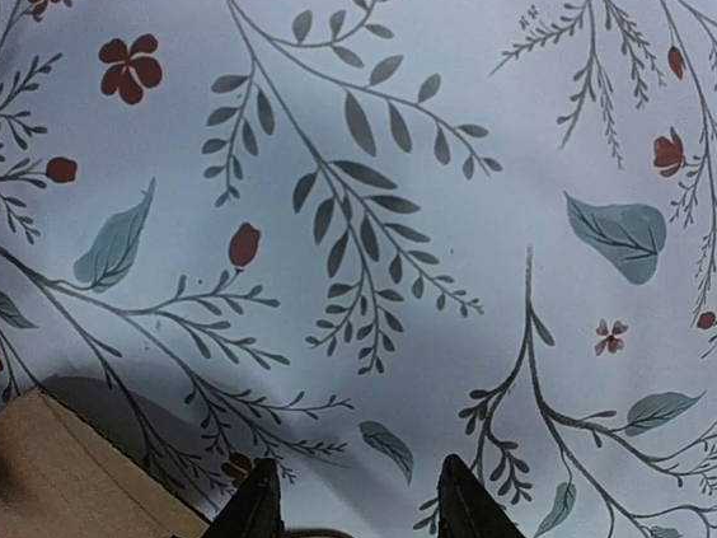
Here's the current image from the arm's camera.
Judging by eye, point (495,275) is 94 mm from the camera.
Looking through the camera, point (181,366) is about 97 mm away.
From point (525,94) to point (181,366) it is 100 mm.
Point (196,307) sits 93 mm from the camera.
The 3D distance between point (265,167) and point (196,307) comes to 35 mm.
The distance from the camera to point (525,94) is 83 mm.
The range from the camera to point (265,167) is 86 mm.
Looking through the camera, point (153,519) is about 104 mm away.
